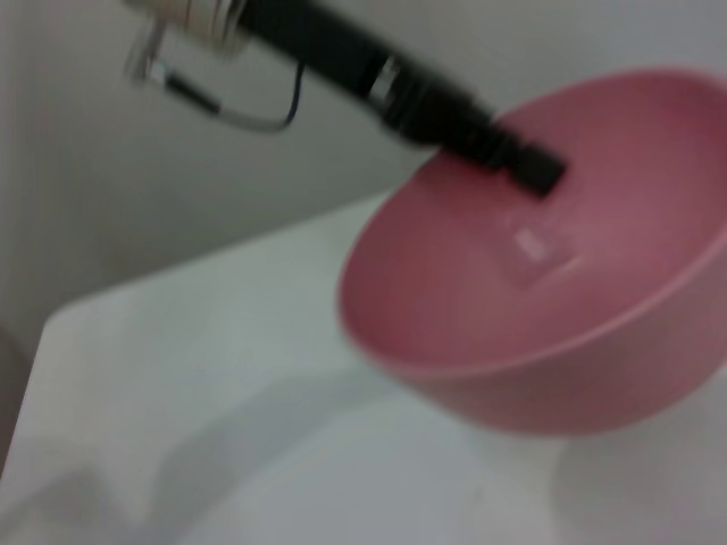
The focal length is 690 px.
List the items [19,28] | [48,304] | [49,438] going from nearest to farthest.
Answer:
1. [49,438]
2. [19,28]
3. [48,304]

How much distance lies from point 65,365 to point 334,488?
0.300 meters

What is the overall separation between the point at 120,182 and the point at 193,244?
0.645 ft

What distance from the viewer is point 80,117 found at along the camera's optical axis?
1.334m

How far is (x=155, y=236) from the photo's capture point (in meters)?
1.506

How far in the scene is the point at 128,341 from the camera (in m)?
0.572

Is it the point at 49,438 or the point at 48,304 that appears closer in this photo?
the point at 49,438

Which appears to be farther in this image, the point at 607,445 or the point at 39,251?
the point at 39,251

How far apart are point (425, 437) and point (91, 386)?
279mm

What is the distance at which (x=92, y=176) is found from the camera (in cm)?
141.9

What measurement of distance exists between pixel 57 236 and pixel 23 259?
0.109 metres

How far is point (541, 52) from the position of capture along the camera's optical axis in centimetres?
75.3

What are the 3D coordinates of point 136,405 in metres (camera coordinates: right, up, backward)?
(-0.166, -0.094, -0.491)

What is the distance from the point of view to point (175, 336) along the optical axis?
0.559m

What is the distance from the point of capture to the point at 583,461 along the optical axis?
1.144 ft

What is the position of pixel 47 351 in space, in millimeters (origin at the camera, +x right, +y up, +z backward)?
(-276, -66, -591)

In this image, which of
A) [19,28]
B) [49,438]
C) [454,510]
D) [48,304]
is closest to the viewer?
[454,510]

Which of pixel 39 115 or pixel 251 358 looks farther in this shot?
pixel 39 115

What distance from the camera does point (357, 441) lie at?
0.404 m

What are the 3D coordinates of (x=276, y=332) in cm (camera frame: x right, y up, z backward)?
(-7.2, -4.4, -52.6)

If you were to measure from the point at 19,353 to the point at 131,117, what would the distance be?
765 mm

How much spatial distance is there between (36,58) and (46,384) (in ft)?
3.026

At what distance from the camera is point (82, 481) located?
1.435ft
